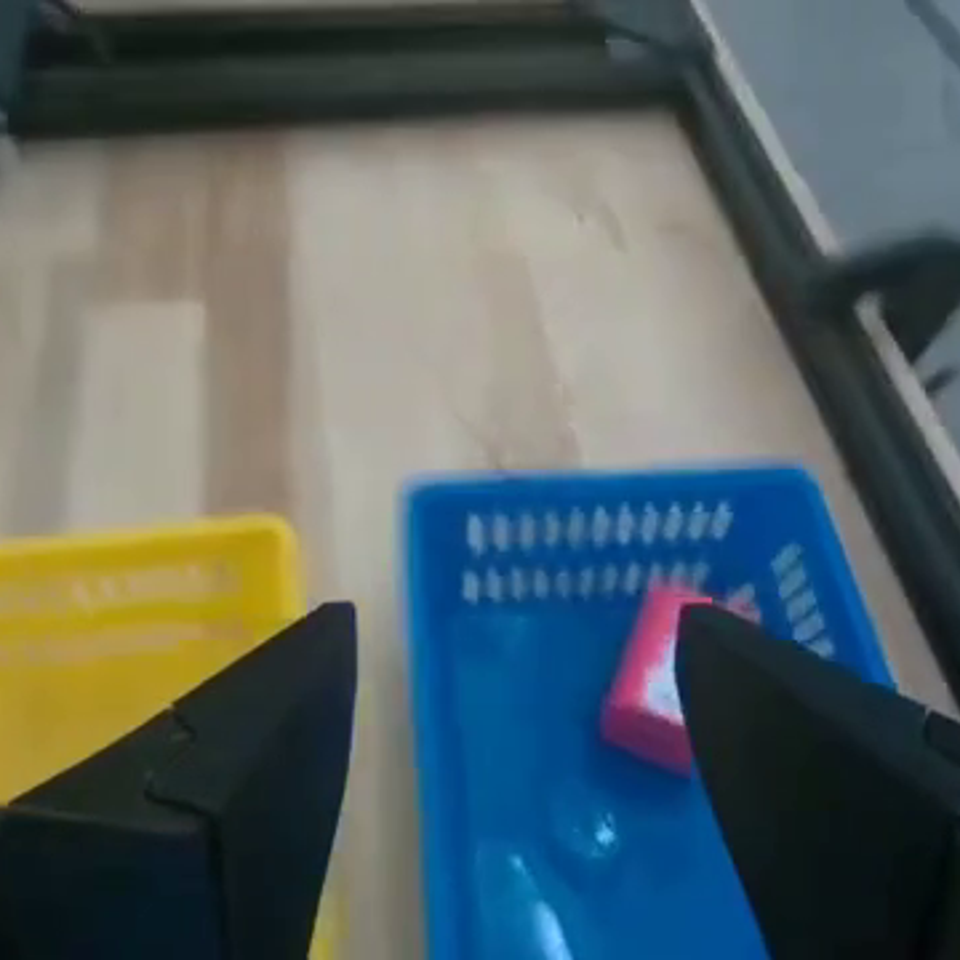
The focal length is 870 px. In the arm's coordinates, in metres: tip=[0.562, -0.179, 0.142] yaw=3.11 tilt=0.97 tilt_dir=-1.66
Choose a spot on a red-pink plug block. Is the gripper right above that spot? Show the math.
Red-pink plug block: at (644, 710)
Going straight down, the gripper lands at: (454, 820)
Error right in the picture ~ 0.051 m
Error up in the picture ~ 0.033 m
Picture right, in the arm's axes = (cos(yaw), sin(yaw)) = (cos(3.11), sin(3.11)) = (-1.000, 0.032)
Picture up, in the arm's axes = (-sin(yaw), cos(yaw)) = (-0.032, -1.000)
Move = error right * picture right + error up * picture up = 0.051 * (-1.000, 0.032) + 0.033 * (-0.032, -1.000) = (-0.052, -0.031) m
New position = tip + move = (0.562, -0.179) + (-0.052, -0.031) = (0.510, -0.210) m
Distance to move = sqrt((-0.052)**2 + (-0.031)**2) = 0.061 m
Lined up (within 0.02 m)? 0.061 >= 0.02, so no
